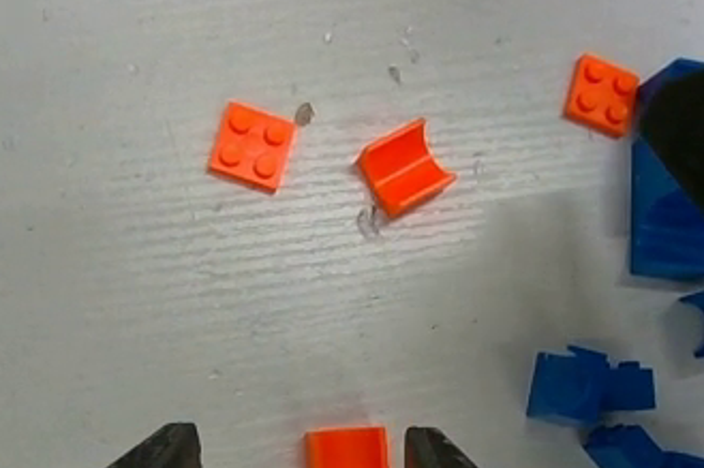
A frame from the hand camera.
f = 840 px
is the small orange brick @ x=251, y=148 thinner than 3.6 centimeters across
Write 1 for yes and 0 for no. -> 1
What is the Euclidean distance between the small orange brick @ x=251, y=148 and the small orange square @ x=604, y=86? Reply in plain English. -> The straight-line distance between the small orange brick @ x=251, y=148 and the small orange square @ x=604, y=86 is 9.0 centimeters.
